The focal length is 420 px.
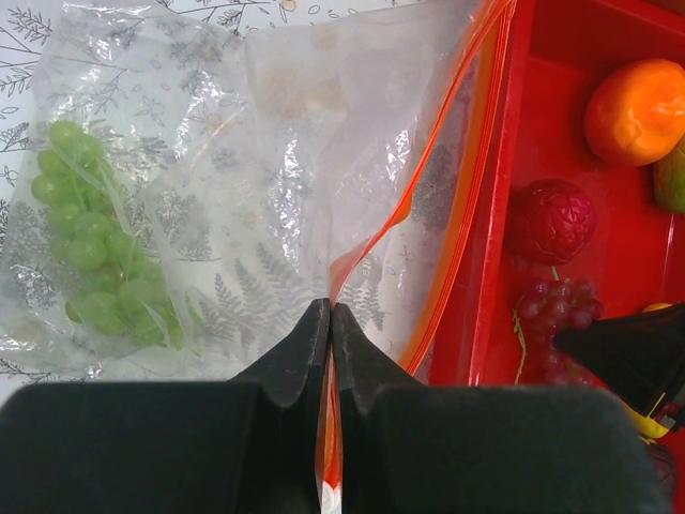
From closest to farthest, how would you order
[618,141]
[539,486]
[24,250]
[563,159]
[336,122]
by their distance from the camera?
[539,486] → [24,250] → [336,122] → [618,141] → [563,159]

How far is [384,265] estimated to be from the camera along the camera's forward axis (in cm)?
33.5

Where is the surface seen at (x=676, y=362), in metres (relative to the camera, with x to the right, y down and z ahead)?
(0.223, 0.066, 0.270)

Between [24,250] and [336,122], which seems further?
[336,122]

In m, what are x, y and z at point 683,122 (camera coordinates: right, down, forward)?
(0.284, -0.113, 0.338)

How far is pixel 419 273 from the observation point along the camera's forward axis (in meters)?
0.344

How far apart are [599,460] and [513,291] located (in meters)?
0.364

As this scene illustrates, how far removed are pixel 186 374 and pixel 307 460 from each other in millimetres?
268

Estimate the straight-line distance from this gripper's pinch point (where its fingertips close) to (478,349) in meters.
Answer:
0.163

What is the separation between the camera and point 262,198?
304mm

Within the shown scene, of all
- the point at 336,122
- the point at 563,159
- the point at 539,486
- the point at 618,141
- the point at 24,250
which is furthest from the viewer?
the point at 563,159

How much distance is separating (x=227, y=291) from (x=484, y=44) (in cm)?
25.5

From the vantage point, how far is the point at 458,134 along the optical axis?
0.346 metres

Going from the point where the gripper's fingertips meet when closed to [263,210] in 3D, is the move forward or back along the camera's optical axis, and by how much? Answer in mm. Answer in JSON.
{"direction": "forward", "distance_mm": 155}

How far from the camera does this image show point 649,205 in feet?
1.336

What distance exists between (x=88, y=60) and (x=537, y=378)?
16.59 inches

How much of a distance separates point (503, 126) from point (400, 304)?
152mm

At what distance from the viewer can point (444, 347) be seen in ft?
1.049

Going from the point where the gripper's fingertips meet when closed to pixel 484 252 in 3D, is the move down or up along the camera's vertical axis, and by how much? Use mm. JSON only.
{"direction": "up", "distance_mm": 24}

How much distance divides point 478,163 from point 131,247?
0.798ft

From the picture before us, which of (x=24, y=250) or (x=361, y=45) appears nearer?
(x=24, y=250)

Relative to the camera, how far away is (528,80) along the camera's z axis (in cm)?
35.9

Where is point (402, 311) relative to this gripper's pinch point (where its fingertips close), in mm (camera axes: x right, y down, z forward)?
(57, 23, 193)

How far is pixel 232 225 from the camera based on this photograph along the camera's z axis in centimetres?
29.9

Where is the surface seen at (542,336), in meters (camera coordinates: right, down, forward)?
(0.173, 0.063, 0.346)

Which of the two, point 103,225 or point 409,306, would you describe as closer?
point 103,225

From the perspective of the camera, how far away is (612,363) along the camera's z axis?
0.302 metres
